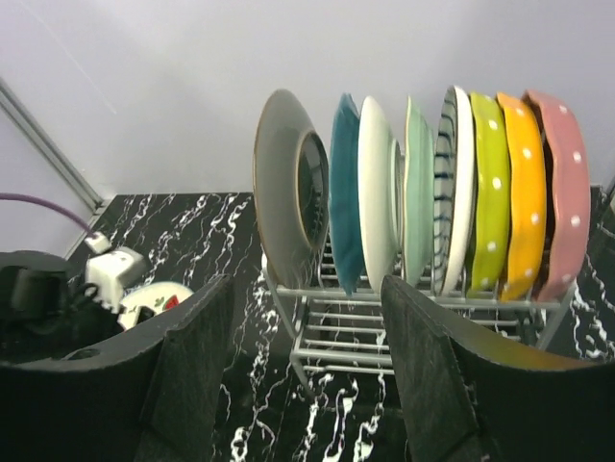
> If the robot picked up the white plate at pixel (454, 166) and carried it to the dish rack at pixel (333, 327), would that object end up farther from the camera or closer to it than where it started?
Farther
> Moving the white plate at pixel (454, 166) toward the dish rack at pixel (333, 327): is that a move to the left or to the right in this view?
Left
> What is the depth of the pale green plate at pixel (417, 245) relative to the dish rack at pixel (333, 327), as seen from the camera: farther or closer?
Closer
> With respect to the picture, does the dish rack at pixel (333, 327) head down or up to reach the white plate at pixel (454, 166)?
Up
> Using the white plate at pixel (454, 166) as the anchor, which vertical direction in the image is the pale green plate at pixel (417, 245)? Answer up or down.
Down
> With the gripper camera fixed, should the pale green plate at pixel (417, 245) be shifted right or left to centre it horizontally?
Left
